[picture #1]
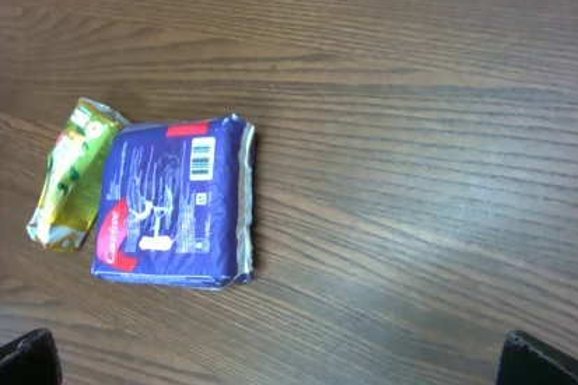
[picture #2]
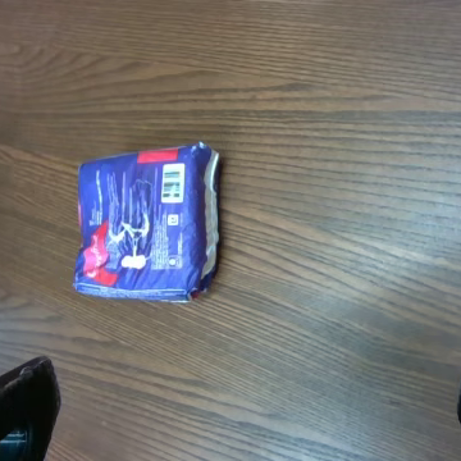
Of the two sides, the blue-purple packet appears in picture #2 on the left.
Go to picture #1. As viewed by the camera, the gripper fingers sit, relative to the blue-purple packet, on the right.
